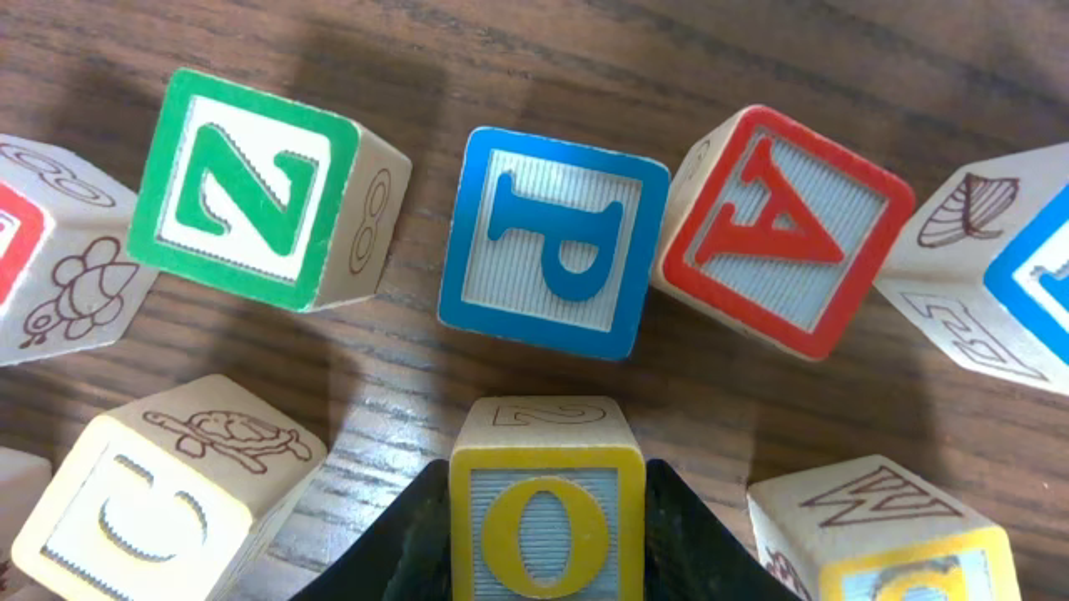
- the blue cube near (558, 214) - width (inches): 1.2
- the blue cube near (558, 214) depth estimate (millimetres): 79
